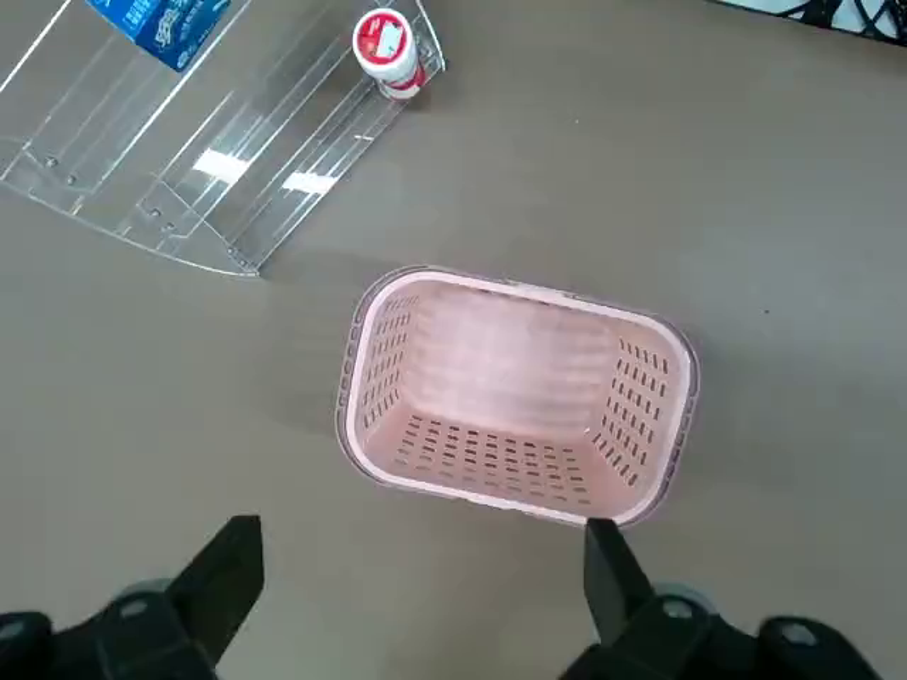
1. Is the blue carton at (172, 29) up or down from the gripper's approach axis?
Up.
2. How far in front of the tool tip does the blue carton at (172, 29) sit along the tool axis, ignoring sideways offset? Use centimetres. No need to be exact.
About 26 centimetres.
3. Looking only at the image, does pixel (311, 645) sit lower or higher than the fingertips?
Lower.
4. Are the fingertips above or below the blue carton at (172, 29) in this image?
Below.
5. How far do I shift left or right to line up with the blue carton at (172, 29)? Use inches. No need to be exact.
Left 8 inches.
